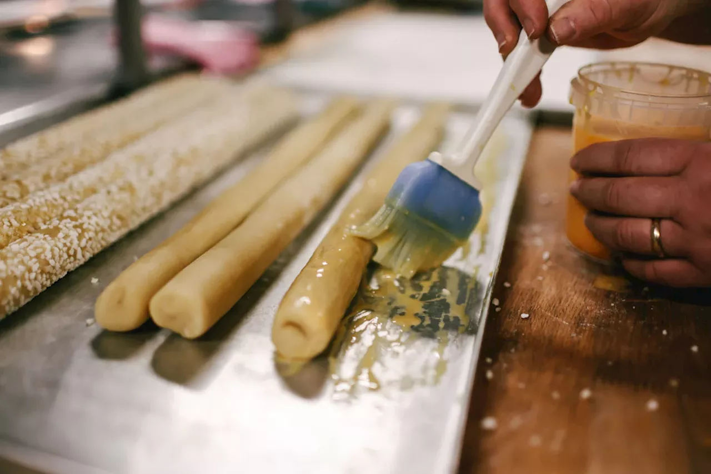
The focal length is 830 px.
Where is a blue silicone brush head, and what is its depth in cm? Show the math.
Location: (422, 219)
Edge pixels: (375, 260), (465, 182)
Apparent size = √((465 - 375)² + (260 - 182)²) = 119 px
Physical size ≈ 6.3 cm
Distance from the camera = focal length · physical size / apparent size = 830 · 6.3 / 119 = 43.9 cm
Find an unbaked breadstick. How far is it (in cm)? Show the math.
Location: (215, 221)
Edge pixels: (99, 324), (353, 99)
Apparent size = √((353 - 99)² + (324 - 99)²) = 339 px
Physical size ≈ 18.8 cm
Distance from the camera = focal length · physical size / apparent size = 830 · 18.8 / 339 = 46.0 cm
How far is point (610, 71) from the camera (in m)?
0.47
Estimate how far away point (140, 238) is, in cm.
48.1
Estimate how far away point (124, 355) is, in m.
0.39
